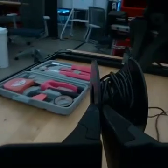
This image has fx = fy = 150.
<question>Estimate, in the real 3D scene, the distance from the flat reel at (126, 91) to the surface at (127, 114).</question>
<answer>Around 1.9 cm</answer>
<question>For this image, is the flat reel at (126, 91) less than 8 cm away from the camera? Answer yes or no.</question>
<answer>No</answer>
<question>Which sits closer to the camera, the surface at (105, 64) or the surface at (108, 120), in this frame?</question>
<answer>The surface at (108, 120)</answer>
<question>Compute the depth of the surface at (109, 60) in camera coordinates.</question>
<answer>Around 63.4 cm</answer>
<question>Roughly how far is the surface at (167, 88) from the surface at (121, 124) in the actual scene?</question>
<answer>Around 47.1 cm</answer>
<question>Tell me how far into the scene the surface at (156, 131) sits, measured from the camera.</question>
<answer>Around 29.3 cm</answer>
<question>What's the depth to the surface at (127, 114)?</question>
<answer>Around 12.2 cm</answer>
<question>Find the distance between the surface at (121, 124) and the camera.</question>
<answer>Around 7.4 cm</answer>
